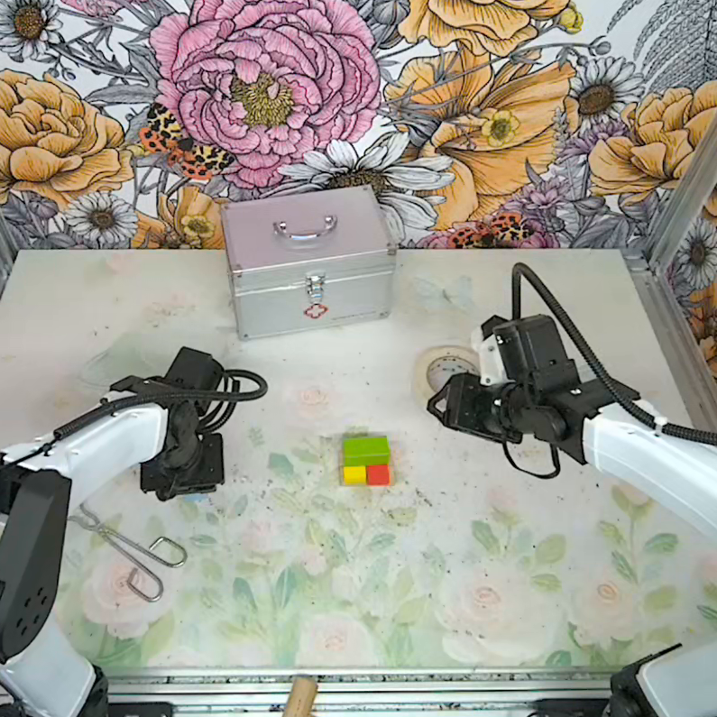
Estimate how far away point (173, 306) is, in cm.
114.9
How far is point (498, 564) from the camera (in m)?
0.887
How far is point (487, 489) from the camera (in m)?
0.951
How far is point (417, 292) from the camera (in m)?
1.183
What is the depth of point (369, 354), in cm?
110.0
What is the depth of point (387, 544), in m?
0.896
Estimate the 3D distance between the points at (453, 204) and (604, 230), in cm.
30.1
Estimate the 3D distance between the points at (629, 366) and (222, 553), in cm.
69.6
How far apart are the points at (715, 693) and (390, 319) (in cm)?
68.8
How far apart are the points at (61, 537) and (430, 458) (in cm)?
60.5
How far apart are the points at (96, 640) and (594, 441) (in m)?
0.618
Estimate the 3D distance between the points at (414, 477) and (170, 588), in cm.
35.8
